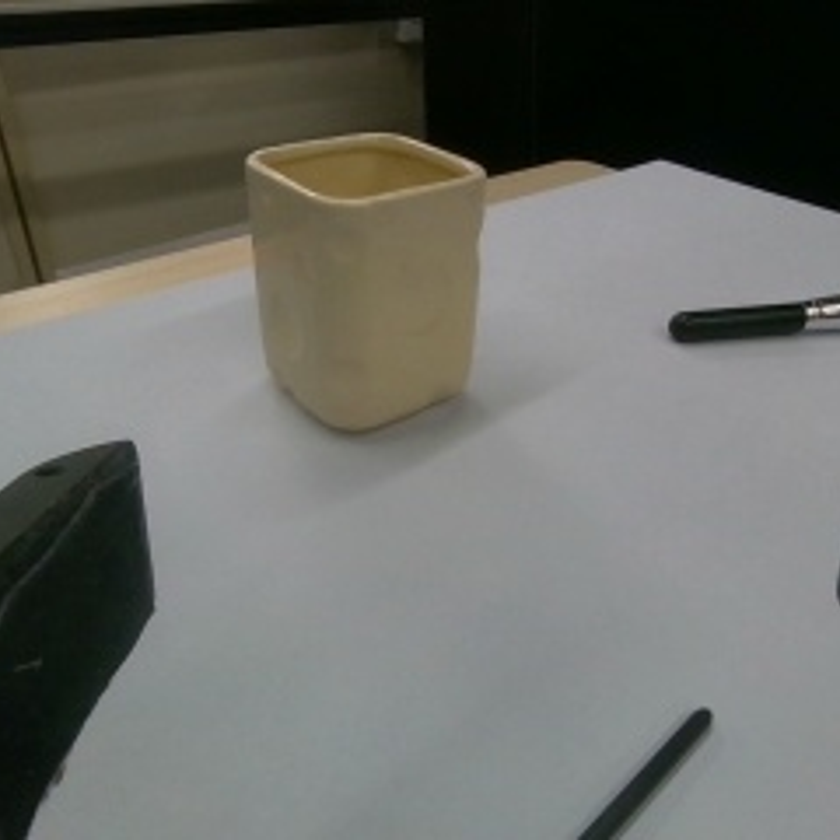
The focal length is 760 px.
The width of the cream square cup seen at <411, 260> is 4 in.
